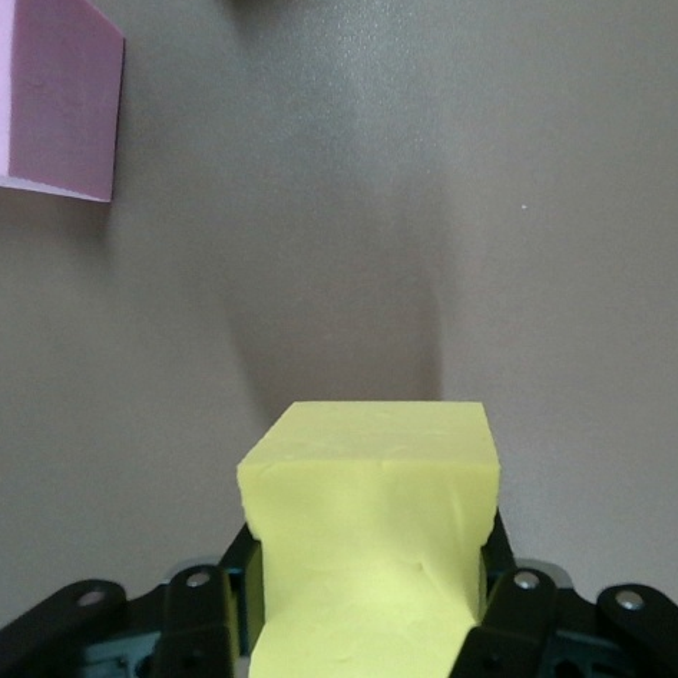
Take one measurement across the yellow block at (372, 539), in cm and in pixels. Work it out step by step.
Real size ≈ 5.5 cm
Endpoints: (261, 539), (485, 539)
Size in the image = 485 - 261 = 224 px
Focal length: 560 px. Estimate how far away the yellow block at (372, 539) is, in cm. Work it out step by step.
Distance = focal length · real size / size in the image = 560 · 5.5 / 224 = 13.8 cm
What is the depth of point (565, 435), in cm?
23.4
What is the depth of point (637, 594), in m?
0.107
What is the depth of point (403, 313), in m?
0.223
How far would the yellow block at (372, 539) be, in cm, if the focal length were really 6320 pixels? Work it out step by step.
Distance = focal length · real size / size in the image = 6320 · 5.5 / 224 = 155.2 cm
